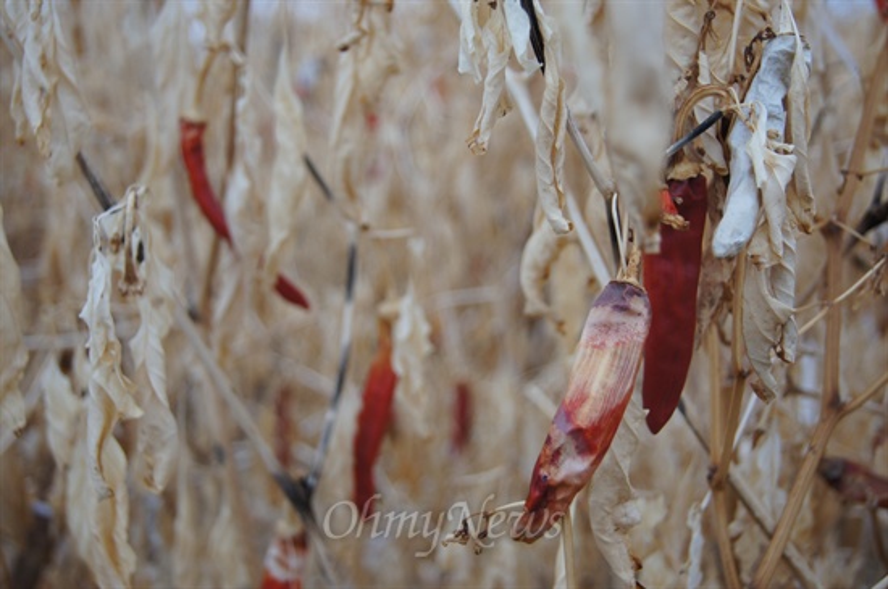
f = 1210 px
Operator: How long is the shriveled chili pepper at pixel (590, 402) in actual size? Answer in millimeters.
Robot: Approximately 87 mm.
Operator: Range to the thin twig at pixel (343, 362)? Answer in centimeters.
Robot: I'd estimate 55.7 cm.
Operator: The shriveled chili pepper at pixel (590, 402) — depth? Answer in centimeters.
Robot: Somewhere near 34.5 cm.
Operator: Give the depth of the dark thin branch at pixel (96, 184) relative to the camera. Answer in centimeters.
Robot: Looks like 45.5 cm.
